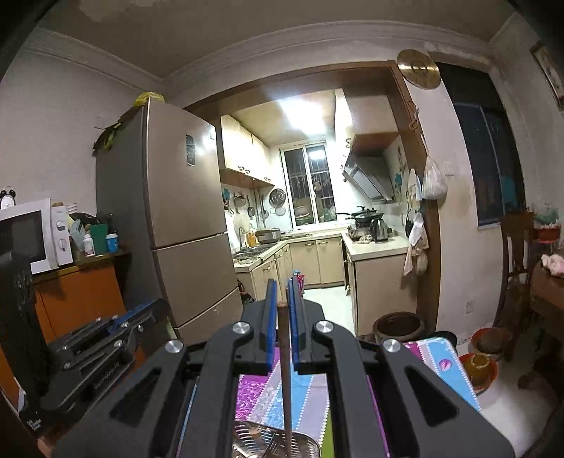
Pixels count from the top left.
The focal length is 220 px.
The nearer to the camera, of point (223,173) and the floor seen at (338,302), is point (223,173).
The image puts point (168,77) at a depth of one hundred thirty-six centimetres.
Seen from the camera, point (215,301) lies at a depth of one hundred six centimetres.
Depth-wise, point (255,186) exceeds point (420,139) by two hundred eighteen centimetres.
Point (223,173) and the floor seen at (338,302) sit about one hundred ninety-five centimetres from each other.
